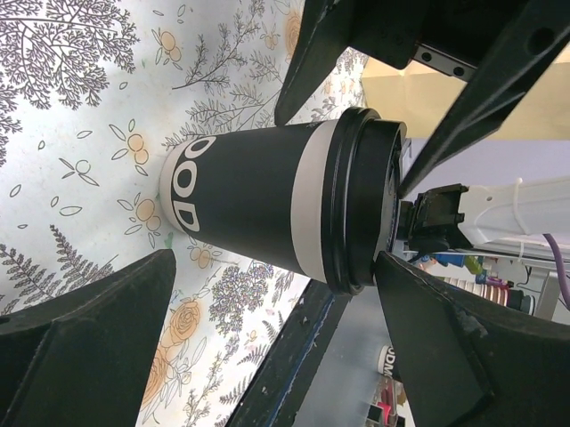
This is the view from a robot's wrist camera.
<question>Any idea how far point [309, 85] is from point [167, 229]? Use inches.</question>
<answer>It comes to 4.6 in.</answer>
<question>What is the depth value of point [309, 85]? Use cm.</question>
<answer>Close to 19.7 cm.</answer>
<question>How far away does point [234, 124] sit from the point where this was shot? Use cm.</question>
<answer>25.0 cm.</answer>
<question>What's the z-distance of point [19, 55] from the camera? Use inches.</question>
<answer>The depth is 5.3 in.</answer>
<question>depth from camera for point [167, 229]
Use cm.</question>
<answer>Roughly 20.9 cm.</answer>
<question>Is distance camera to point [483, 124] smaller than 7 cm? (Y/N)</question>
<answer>N</answer>
